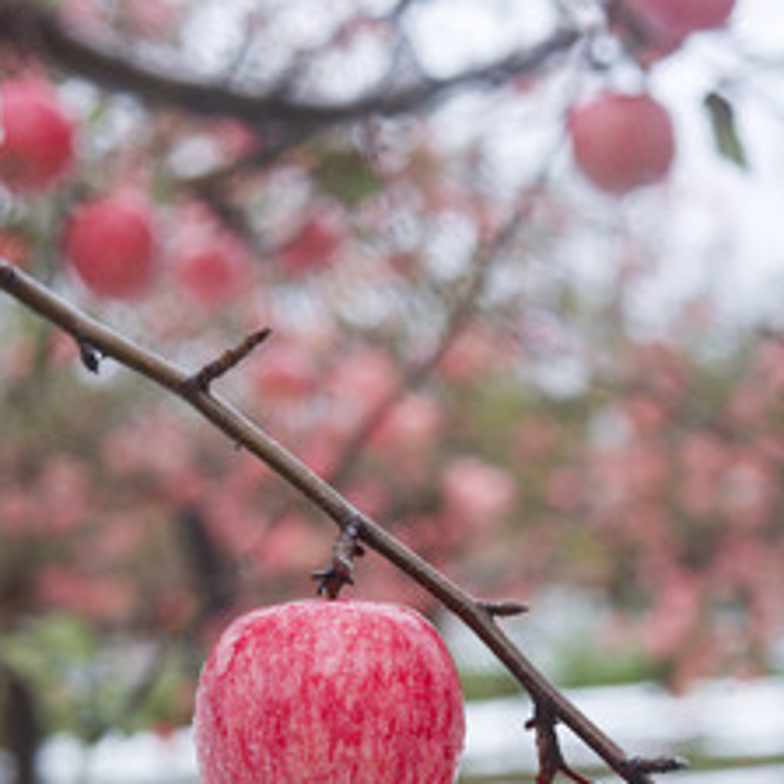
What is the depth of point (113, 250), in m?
2.71
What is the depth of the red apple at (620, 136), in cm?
221.1
